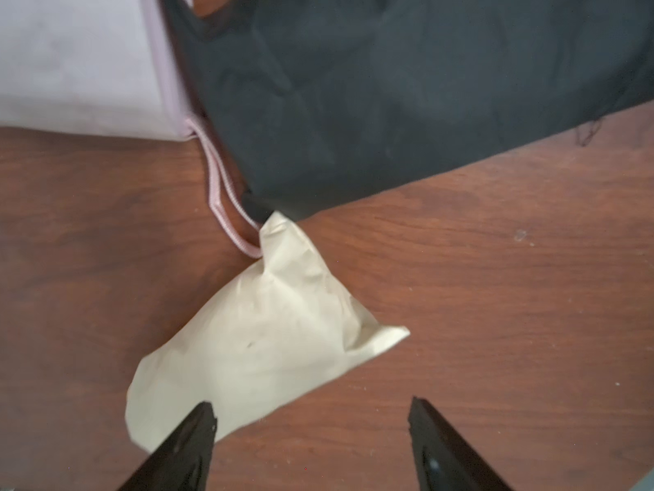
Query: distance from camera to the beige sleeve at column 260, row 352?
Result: 0.12 m
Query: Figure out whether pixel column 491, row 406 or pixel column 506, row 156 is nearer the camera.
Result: pixel column 506, row 156
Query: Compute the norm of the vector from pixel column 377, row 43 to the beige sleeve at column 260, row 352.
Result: 0.12 m
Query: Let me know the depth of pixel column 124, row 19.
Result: 0.08 m
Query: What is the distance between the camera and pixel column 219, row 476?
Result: 0.27 m
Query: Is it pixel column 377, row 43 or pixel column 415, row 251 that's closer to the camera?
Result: pixel column 377, row 43
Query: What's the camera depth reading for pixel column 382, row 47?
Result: 0.10 m
